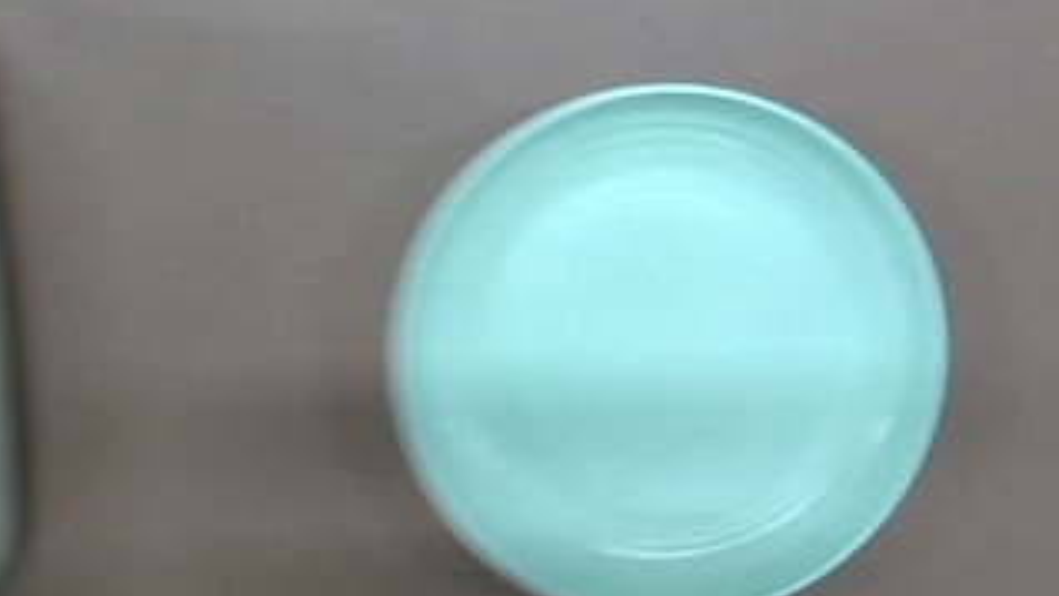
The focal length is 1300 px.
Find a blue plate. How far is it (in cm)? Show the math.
Location: (674, 344)
Opposite edges: (391, 354), (944, 354)
Apparent size = 944 − 391 = 553 px
Real size ≈ 20.2 cm
Depth = focal length × real size ÷ apparent size = 1300 × 20.2 ÷ 553 = 47.5 cm
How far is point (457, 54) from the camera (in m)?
0.480
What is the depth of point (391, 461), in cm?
49.7
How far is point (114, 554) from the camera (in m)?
0.503
